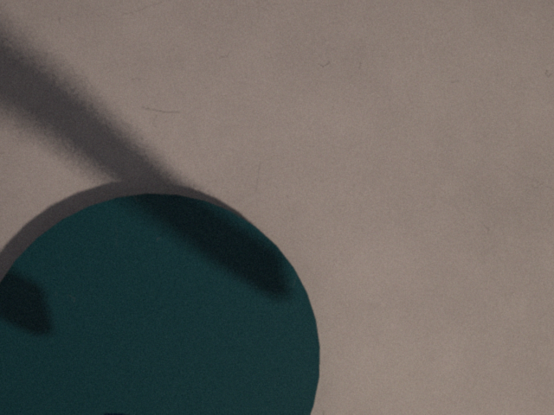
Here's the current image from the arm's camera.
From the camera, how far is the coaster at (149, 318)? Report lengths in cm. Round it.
~12 centimeters
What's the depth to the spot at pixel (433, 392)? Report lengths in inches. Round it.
~5 inches
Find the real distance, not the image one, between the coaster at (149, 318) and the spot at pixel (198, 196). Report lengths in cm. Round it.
~4 centimeters
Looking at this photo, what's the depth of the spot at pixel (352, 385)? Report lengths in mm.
~133 millimeters
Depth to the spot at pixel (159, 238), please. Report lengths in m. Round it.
~0.13 meters
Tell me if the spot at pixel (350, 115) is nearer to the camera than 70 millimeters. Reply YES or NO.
NO
